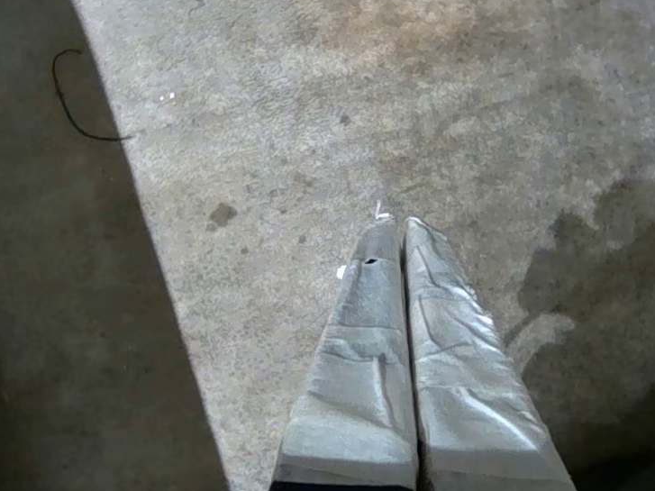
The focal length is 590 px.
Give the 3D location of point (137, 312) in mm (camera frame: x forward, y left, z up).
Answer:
(545, 177, -63)

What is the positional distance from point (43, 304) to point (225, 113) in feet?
0.814

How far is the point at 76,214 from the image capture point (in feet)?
1.769

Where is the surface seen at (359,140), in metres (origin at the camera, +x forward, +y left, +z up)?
(0.515, -0.029, 0.092)

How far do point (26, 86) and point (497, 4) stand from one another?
0.419m

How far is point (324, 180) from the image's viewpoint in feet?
1.708

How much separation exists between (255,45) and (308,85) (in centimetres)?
5.7

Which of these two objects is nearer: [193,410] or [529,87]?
[529,87]

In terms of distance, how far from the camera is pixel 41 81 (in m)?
0.529

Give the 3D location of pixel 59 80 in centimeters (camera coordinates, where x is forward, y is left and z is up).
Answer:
(52.8, 23.8, 14.6)

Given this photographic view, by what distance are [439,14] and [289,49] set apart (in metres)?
0.131

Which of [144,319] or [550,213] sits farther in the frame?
[144,319]

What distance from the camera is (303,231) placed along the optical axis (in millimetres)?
527

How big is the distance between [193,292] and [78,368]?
0.135 meters

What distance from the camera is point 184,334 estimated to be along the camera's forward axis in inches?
21.44

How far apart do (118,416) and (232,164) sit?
266mm

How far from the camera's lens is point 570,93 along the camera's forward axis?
0.498 meters

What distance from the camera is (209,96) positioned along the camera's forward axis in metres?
0.521

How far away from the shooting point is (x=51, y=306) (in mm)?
550

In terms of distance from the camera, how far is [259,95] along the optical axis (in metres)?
0.517
